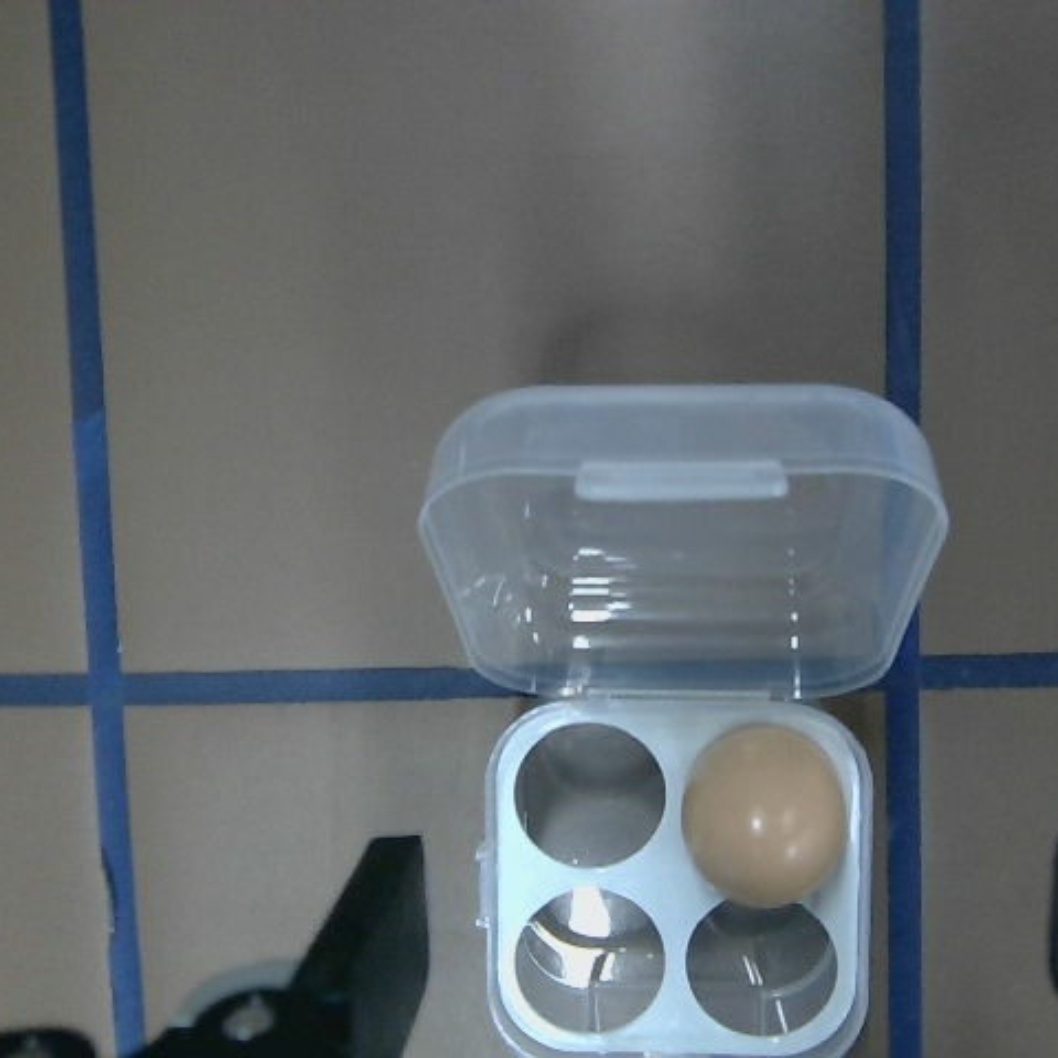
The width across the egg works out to 40 millimeters.
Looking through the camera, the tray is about 274 millimeters away.
